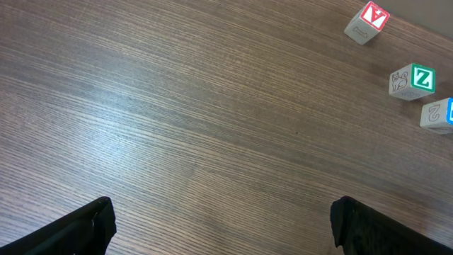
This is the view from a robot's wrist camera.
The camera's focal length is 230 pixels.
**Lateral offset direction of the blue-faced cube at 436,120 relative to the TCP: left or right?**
The blue-faced cube at 436,120? right.

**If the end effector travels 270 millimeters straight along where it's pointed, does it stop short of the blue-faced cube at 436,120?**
nope

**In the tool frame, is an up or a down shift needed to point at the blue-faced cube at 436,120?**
Shift down.

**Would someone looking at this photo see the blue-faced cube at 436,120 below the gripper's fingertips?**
Nope.

